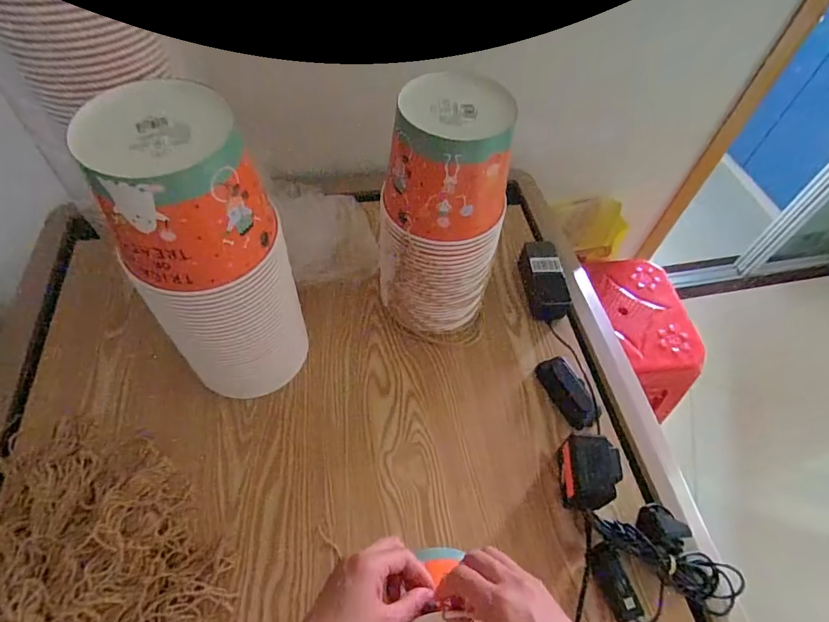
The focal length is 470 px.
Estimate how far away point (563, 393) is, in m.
0.668
